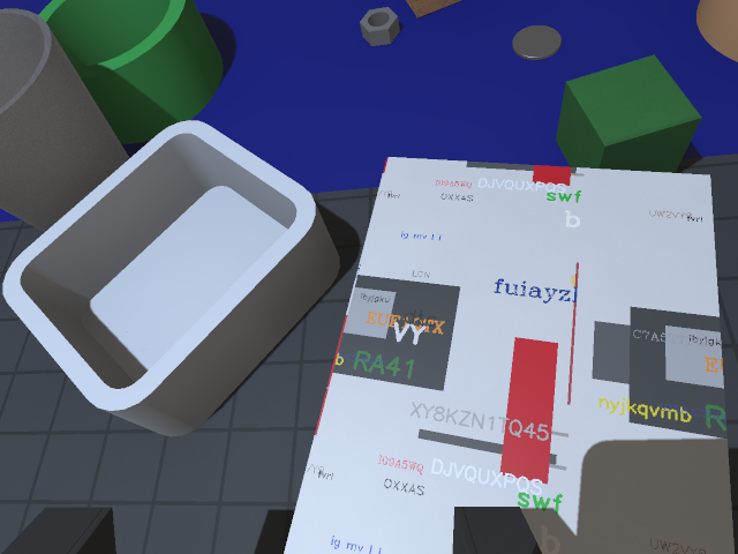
If the end effector should aim straight at the coin, what in-plane move is needed? A rough figure will do.
right: 0.11 metres, then up: 0.16 metres

Along the gripper's forward direction, how far do the fingertips have left to the coin? A rough figure will do.
~0.20 metres

How far should you strafe to line up with the roll of tape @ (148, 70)? A rough figure will do.
left: 0.09 metres

How far must the end effector move forward until its tips are level with the block @ (626, 119)? A rough figure will do.
~0.11 metres

Would lining up on the tray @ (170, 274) mean heading right? Return a boolean.
false

Follow the gripper's pointing line: does it get within 0.039 metres of the book? Return a boolean.
false

